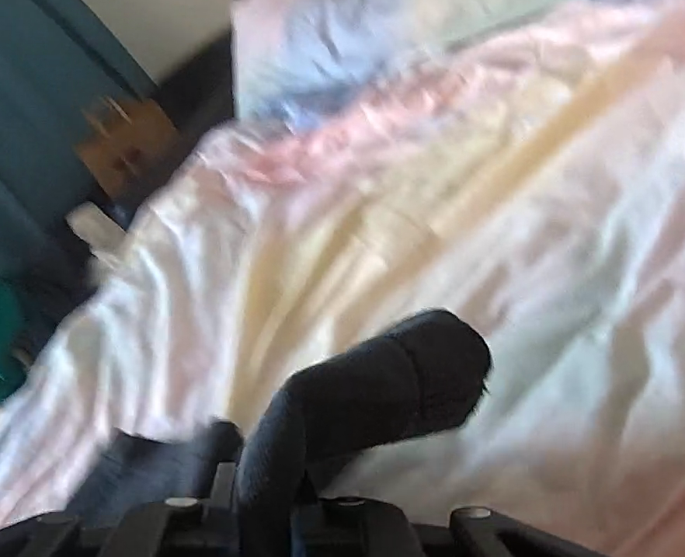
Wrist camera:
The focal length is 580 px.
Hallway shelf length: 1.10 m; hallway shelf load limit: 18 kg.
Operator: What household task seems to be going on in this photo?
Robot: Handling fabric on a bed
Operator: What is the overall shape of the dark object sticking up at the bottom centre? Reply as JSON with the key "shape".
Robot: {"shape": "bent tube"}
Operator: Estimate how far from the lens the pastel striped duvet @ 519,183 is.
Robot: 38.5 cm.
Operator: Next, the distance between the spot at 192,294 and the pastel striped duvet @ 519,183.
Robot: 33.5 cm.
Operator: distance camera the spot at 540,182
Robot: 37.0 cm.
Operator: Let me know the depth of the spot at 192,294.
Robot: 56.3 cm.
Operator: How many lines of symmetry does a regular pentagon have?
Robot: A regular pentagon has five lines of symmetry.
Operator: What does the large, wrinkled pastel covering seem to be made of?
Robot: Soft woven fabric
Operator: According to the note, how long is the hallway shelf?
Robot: The hallway shelf is 1.10 m long.
